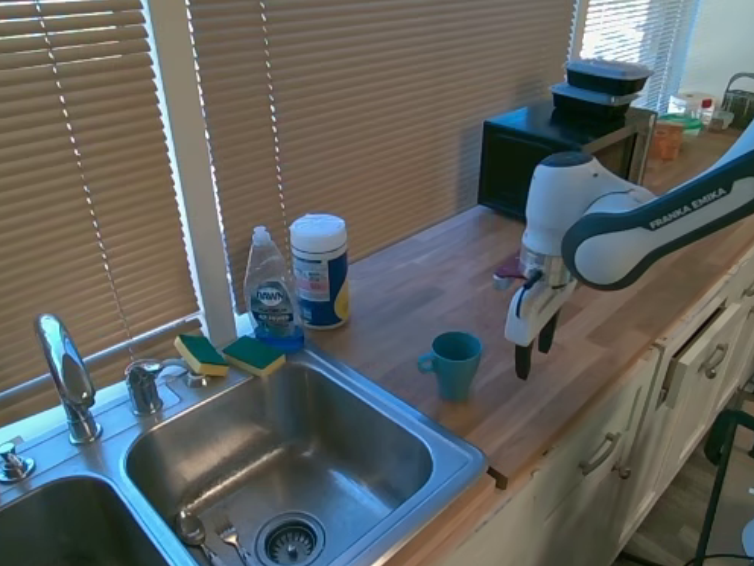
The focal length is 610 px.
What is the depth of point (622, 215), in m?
0.715
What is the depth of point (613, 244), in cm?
71.3
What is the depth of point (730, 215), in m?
0.656
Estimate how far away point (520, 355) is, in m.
0.940
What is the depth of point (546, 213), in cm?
82.6
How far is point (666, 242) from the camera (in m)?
0.694
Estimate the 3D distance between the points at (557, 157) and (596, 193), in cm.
7.2
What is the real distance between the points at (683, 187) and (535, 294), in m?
0.245
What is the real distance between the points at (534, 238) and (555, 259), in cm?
4.2
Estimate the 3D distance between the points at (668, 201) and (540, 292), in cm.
22.8
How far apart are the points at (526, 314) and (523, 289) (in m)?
0.036
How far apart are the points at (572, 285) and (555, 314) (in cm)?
5.3
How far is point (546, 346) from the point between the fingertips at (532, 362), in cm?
4.3
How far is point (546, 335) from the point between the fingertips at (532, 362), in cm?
5.2
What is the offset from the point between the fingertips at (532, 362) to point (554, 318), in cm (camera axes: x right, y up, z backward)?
3.1, 7.3, 1.3
